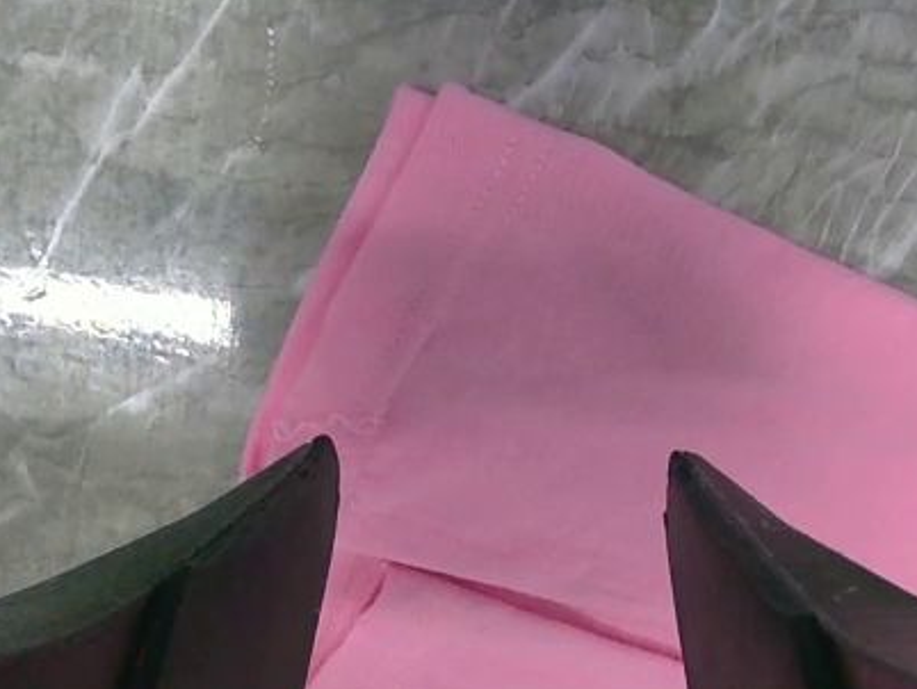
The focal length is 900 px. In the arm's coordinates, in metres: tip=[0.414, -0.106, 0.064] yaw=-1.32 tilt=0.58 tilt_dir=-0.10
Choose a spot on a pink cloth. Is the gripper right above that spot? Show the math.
Pink cloth: at (525, 322)
Spot straight below the gripper: (461, 369)
Error right in the picture ≈ 0.014 m
Error up in the picture ≈ 0.010 m
Picture right, in the arm's axes = (cos(yaw), sin(yaw)) = (cos(-1.32), sin(-1.32)) = (0.248, -0.969)
Picture up, in the arm's axes = (-sin(yaw), cos(yaw)) = (0.969, 0.248)
Move = error right · picture right + error up · picture up = 0.014 · (0.248, -0.969) + 0.010 · (0.969, 0.248) = (0.013, -0.011) m
Goal = tip + move = (0.414, -0.106) + (0.013, -0.011) = (0.427, -0.117) m
Distance to move = √(0.013² + (-0.011)²) = 0.017 m
Lined up (within 0.02 m)? 0.017 < 0.02, so yes
